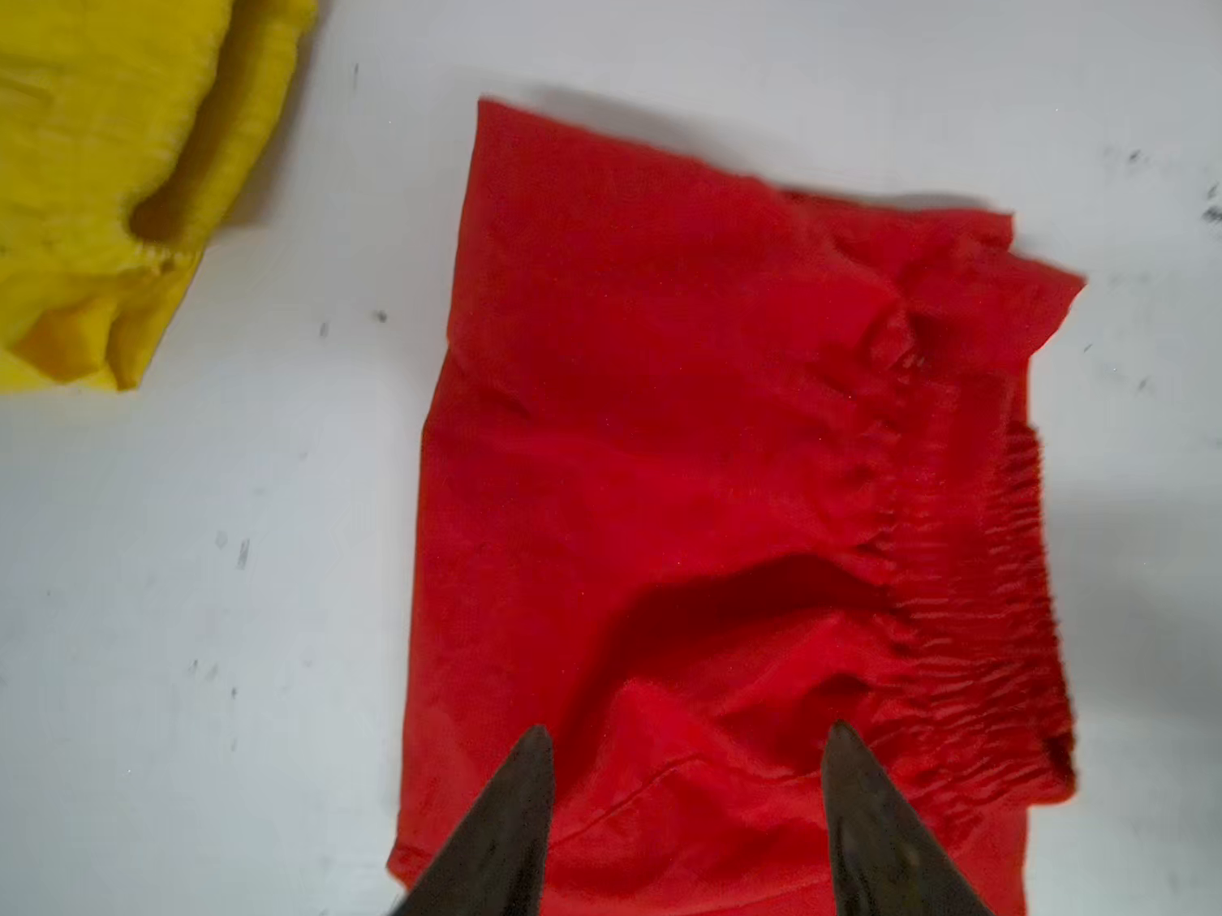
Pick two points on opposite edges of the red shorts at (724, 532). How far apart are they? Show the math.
Actual size ≈ 24.5 cm
Opposite edges: (420, 509), (1043, 558)
Apparent size = √((1043 - 420)² + (558 - 509)²) = 625 px
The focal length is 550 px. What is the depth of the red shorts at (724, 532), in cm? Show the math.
Distance = focal length × actual size / apparent size = 550 × 24.5 / 625 = 21.6 cm
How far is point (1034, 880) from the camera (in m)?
0.258
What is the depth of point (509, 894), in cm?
7.2
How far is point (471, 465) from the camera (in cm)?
20.8
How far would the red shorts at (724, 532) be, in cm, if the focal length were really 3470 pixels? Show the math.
Distance = focal length × actual size / apparent size = 3470 × 24.5 / 625 = 136.0 cm
